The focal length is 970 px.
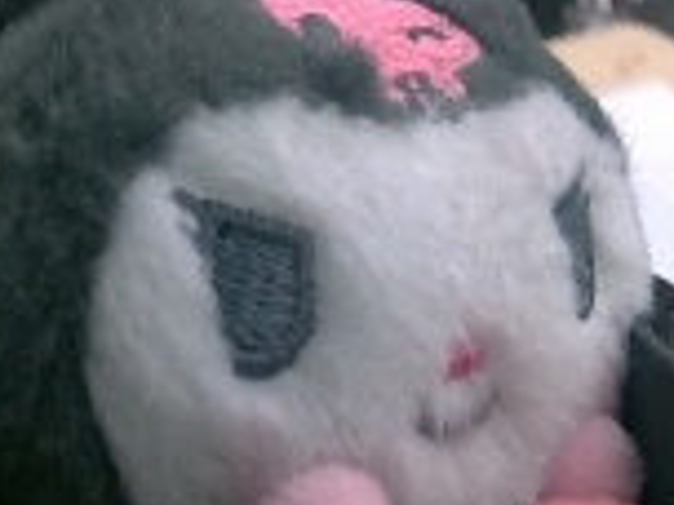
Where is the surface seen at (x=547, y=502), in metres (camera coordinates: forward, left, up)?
(0.080, -0.017, -0.021)

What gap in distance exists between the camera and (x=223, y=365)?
6.6 centimetres

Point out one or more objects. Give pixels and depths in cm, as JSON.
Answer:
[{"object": "plush toy", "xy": [308, 383], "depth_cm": 6.7}]

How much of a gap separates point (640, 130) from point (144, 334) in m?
0.559

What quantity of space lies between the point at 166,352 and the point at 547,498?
0.035 m

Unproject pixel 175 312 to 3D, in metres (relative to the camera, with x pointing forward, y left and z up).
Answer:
(0.066, 0.011, -0.004)

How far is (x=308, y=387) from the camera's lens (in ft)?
0.221

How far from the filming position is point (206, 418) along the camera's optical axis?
0.066m

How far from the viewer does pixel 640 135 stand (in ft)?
1.918

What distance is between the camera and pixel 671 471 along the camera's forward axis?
82mm

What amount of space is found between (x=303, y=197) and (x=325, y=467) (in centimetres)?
1.9

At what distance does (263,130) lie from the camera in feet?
0.226

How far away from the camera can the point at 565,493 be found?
0.267 ft

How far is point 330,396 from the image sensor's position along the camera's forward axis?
6.8cm
